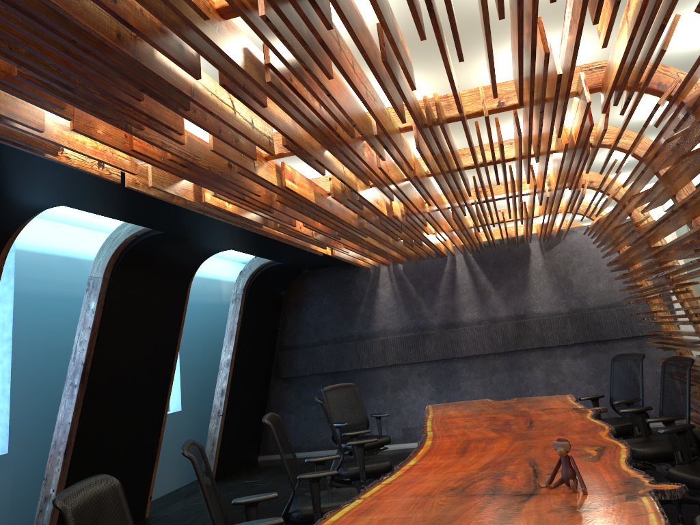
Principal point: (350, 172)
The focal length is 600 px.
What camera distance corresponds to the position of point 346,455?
280 inches

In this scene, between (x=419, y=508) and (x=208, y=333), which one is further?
(x=208, y=333)

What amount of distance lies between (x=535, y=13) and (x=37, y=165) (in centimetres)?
321

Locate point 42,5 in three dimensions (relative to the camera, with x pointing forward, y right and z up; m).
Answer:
(2.13, -1.09, 0.59)

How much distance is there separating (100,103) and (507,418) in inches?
189

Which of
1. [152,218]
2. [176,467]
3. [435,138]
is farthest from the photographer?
[176,467]

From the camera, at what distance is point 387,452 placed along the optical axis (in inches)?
372

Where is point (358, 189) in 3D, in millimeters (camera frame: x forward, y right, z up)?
(5173, 74, -148)

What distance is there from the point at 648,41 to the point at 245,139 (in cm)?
240

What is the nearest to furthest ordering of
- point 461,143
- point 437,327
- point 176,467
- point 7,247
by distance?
point 7,247
point 461,143
point 176,467
point 437,327

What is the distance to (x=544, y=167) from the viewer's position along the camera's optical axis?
5120mm

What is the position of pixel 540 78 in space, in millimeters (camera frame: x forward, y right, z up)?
(3369, 1070, 526)

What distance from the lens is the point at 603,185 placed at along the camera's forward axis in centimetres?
632

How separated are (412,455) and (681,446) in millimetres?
1950

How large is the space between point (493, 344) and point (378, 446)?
3273 mm

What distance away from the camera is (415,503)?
10.5 ft

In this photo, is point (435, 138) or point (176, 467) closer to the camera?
point (435, 138)

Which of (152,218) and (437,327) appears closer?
(152,218)

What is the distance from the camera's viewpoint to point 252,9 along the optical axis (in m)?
2.38

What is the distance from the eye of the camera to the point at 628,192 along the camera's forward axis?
17.9ft

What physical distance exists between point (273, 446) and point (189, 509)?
3.01 metres

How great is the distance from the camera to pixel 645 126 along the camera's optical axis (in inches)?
158

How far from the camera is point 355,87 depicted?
3037 millimetres
